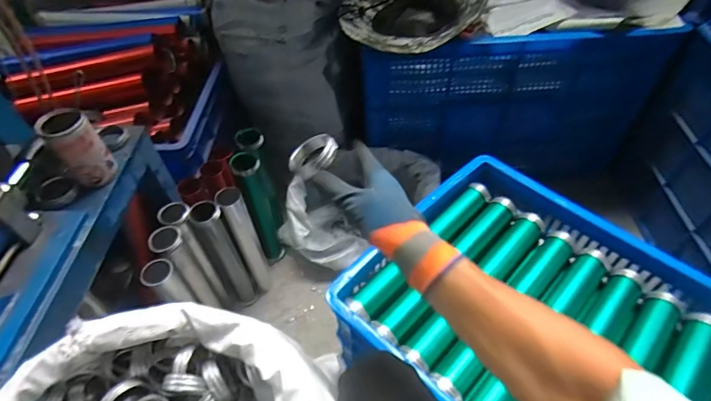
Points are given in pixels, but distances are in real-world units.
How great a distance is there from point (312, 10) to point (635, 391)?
96.1cm

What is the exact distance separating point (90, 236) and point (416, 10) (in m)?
0.82

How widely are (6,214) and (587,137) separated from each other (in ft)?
4.17

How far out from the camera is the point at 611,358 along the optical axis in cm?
31.0

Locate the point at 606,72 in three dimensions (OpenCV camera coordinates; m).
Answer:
(0.609, -0.311, 0.983)

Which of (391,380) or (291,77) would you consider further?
(291,77)

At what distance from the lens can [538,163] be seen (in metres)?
1.22

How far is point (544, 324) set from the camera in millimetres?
333

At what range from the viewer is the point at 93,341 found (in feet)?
1.46

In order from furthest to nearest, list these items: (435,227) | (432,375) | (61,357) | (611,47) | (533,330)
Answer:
1. (611,47)
2. (435,227)
3. (432,375)
4. (61,357)
5. (533,330)

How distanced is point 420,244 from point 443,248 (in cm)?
2.3

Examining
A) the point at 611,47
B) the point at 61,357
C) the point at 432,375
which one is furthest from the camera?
the point at 611,47

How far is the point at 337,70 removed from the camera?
1089mm

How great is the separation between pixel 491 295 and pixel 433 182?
28.58 inches

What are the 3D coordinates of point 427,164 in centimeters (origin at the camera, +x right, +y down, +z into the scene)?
(19.0, -9.6, 107.2)

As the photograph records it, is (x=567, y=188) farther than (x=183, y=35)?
Yes

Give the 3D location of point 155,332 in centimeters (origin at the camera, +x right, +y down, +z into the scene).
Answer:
(-21.8, 14.4, 44.7)

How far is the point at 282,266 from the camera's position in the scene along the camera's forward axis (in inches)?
43.75

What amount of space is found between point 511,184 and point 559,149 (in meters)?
0.50

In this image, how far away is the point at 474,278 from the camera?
1.216 ft

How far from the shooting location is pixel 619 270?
67.6 cm

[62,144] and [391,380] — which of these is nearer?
[391,380]

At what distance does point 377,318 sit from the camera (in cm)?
66.2
